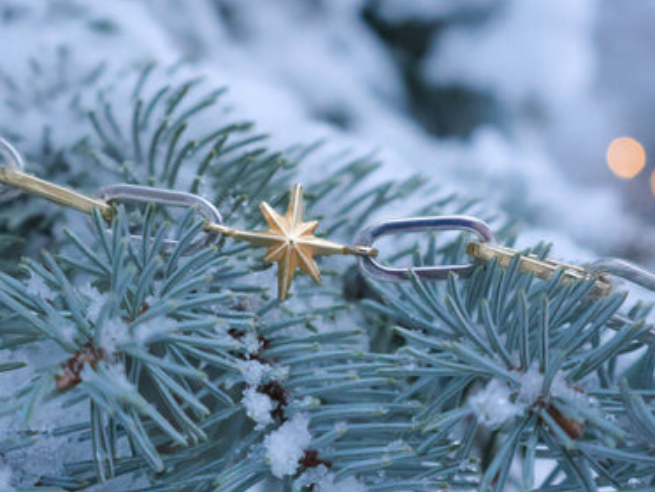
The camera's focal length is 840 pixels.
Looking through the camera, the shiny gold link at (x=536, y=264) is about 5 inches away.
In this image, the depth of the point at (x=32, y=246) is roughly 6 inches.
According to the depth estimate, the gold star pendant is 5 inches from the camera.
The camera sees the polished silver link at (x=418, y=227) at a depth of 5 inches.
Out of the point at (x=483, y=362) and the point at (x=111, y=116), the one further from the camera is the point at (x=111, y=116).
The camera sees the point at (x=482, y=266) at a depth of 5 inches.
